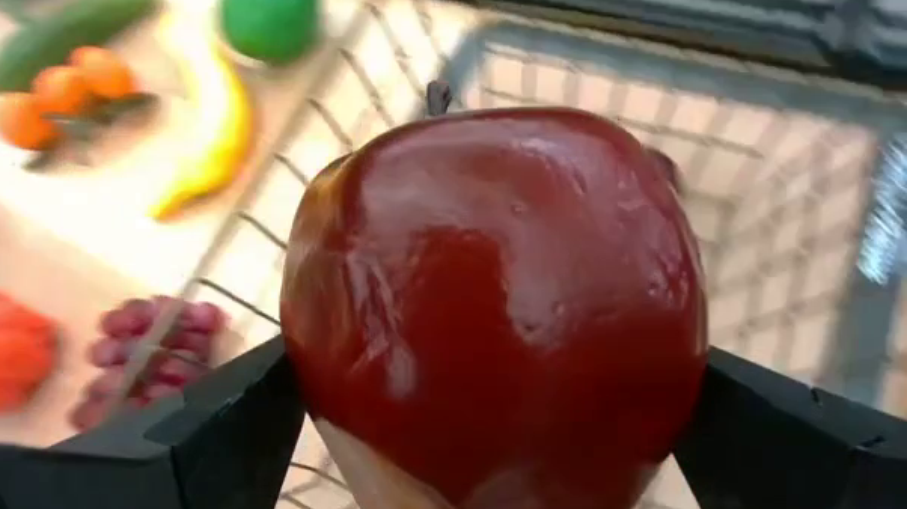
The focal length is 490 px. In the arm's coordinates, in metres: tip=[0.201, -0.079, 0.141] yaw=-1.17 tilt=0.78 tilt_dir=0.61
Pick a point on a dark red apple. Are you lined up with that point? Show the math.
Dark red apple: at (493, 303)
Going straight down, the gripper lands at: (474, 343)
Offset right in the image ≈ 0.008 m
Offset up in the image ≈ -0.005 m (as if seen from straight overhead; perspective puts the point's pixel above the landing spot)
Image right, in the arm's axes = (cos(yaw), sin(yaw)) = (cos(-1.17), sin(-1.17)) = (0.390, -0.921)
Image up, in the arm's axes = (-sin(yaw), cos(yaw)) = (0.921, 0.390)
Move = offset right × image right + offset up × image up = 0.008 × (0.390, -0.921) + (-0.005) × (0.921, 0.390) = (-0.001, -0.009) m
Target = tip + move = (0.201, -0.079) + (-0.001, -0.009) = (0.200, -0.088) m
Distance to move = √((-0.001)² + (-0.009)²) = 0.009 m
Lined up (within 0.02 m)? 0.009 < 0.02, so yes
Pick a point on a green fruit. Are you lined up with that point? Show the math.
Green fruit: at (268, 15)
Going straight down, the gripper lands at: (474, 343)
Offset right in the image ≈ -0.151 m
Offset up in the image ≈ 0.271 m
Image right, in the arm's axes = (cos(yaw), sin(yaw)) = (cos(-1.17), sin(-1.17)) = (0.390, -0.921)
Image up, in the arm's axes = (-sin(yaw), cos(yaw)) = (0.921, 0.390)
Move = offset right × image right + offset up × image up = -0.151 × (0.390, -0.921) + 0.271 × (0.921, 0.390) = (0.191, 0.245) m
Target = tip + move = (0.201, -0.079) + (0.191, 0.245) = (0.392, 0.166) m
Distance to move = √(0.191² + 0.245²) = 0.311 m
Lined up (within 0.02 m)? 0.311 ≥ 0.02, so no
